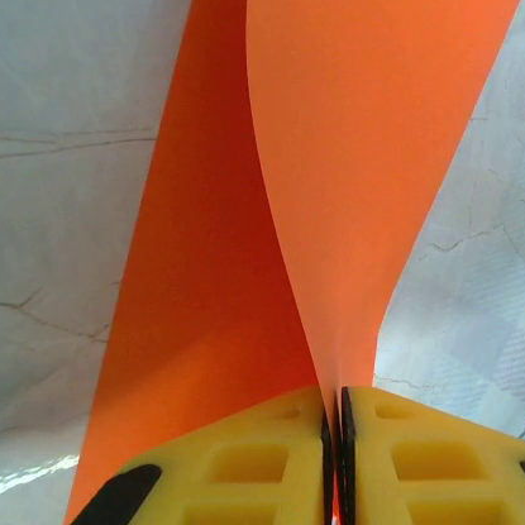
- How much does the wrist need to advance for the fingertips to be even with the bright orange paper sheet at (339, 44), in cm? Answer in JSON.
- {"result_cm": 3.6}
